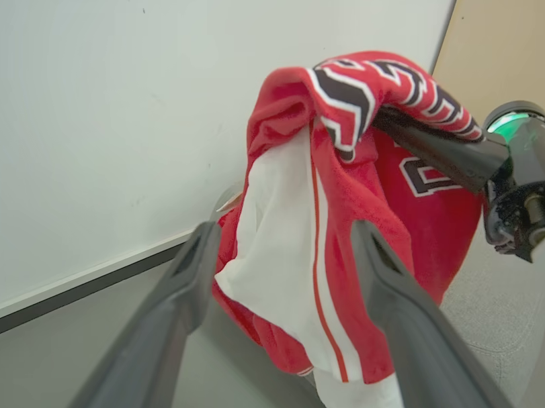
Operator: Can you tell how far the point at (43, 143) is from the camera? Measure in centimetres.
Robot: 58.1cm
Operator: Which is nearer in depth, the point at (503, 4) or the point at (192, 107)?
Robot: The point at (192, 107)
Operator: How far off is the point at (451, 144) from whoever took this picture? Measure in centimetres.
Robot: 17.3cm
Operator: Is the point at (262, 18) or is the point at (439, 324) the farther one from the camera?
Robot: The point at (262, 18)
Operator: Estimate the real-world distance between the point at (43, 143) and the point at (439, 324). Measure in centimetres.
Robot: 69.0cm
Operator: So is the point at (169, 119) further from the camera than 100cm, would you say? Yes or no?
Robot: No
